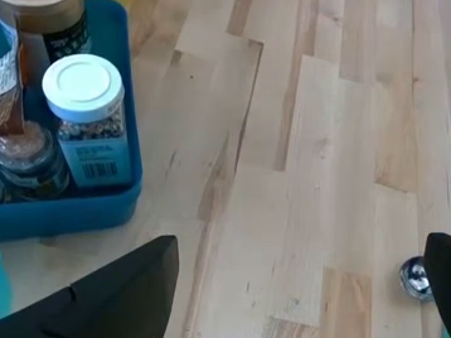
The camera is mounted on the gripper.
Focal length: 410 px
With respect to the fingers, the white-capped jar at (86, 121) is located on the left.
